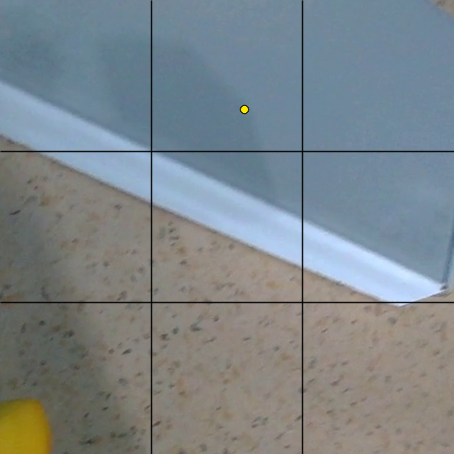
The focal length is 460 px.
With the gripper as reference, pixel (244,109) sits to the left.
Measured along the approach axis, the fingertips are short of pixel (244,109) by 0.107 m.
